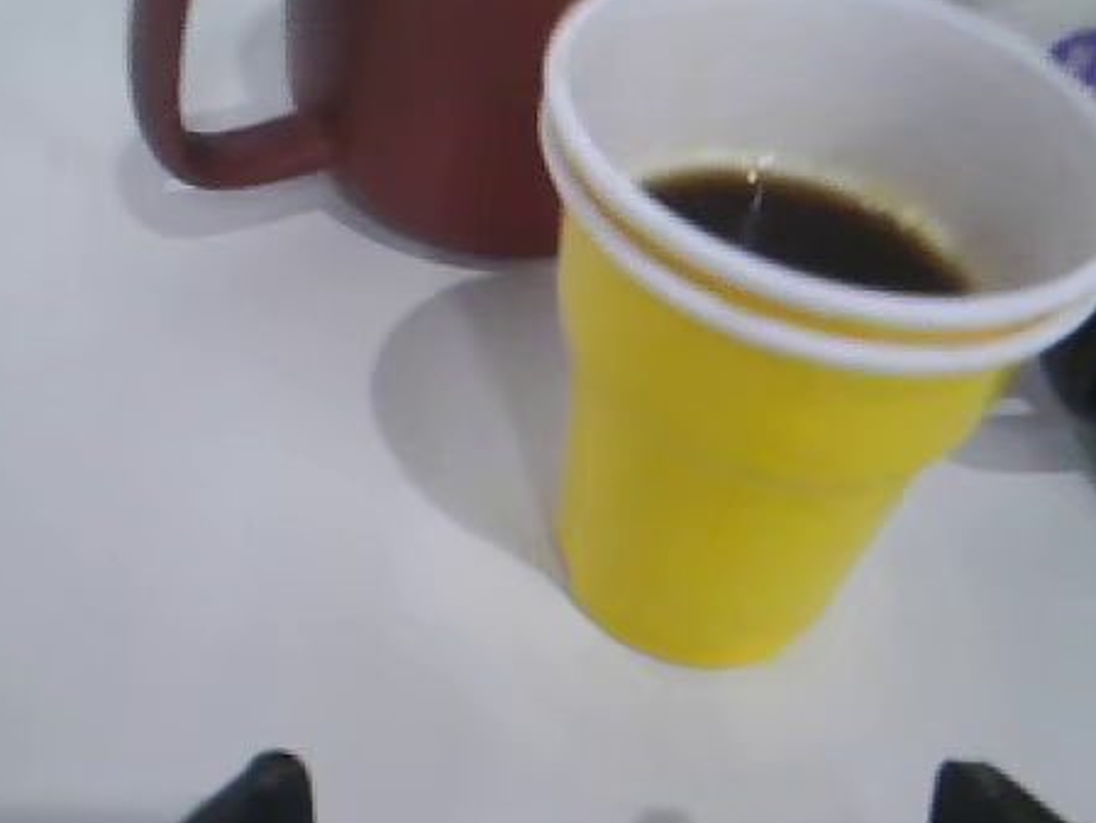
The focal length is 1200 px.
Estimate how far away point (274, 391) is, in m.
0.215
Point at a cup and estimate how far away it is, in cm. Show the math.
Position in the image: (738, 494)
Edge pixels: (562, 324), (1082, 324)
Apparent size = 1082 - 562 = 520 px
Real size ≈ 6.1 cm
Distance from the camera = focal length * real size / apparent size = 1200 * 6.1 / 520 = 14.1 cm
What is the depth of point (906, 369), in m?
0.129
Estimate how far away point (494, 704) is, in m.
0.180
